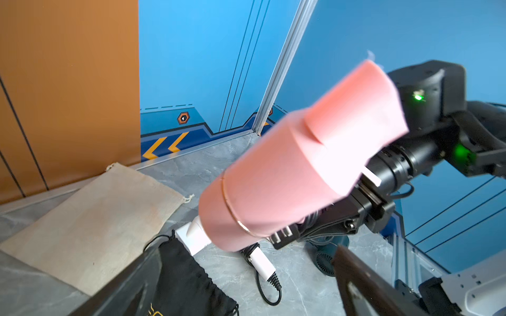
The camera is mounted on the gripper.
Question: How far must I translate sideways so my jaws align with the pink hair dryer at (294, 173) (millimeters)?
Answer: Right: 27 mm

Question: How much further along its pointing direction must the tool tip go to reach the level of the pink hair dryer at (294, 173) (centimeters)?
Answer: 2.5 cm

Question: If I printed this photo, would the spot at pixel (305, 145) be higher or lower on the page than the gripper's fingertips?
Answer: Higher

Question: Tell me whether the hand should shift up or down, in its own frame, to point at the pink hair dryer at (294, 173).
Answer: Up

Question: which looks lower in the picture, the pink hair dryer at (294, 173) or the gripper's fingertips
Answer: The gripper's fingertips

